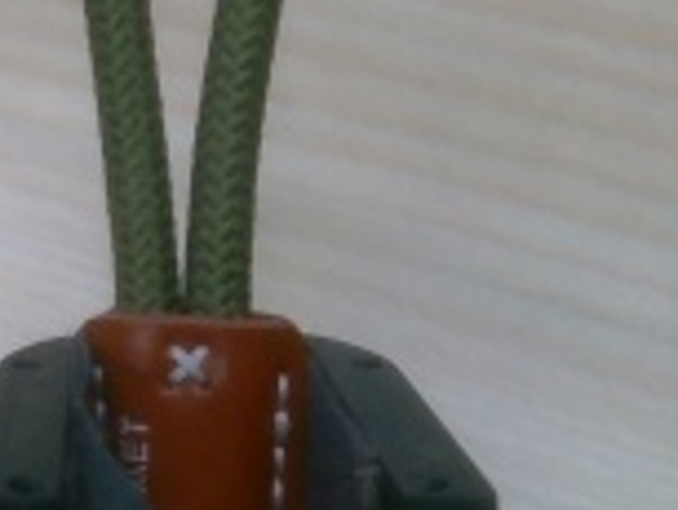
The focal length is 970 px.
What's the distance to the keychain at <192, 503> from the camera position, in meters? Approx. 0.08 m.
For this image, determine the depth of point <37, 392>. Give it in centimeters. Approx. 8 cm.
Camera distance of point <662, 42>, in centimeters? Approx. 18 cm.
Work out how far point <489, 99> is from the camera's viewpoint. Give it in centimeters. Approx. 18 cm.
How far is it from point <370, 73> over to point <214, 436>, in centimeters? Approx. 11 cm.
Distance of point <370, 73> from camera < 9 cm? No.
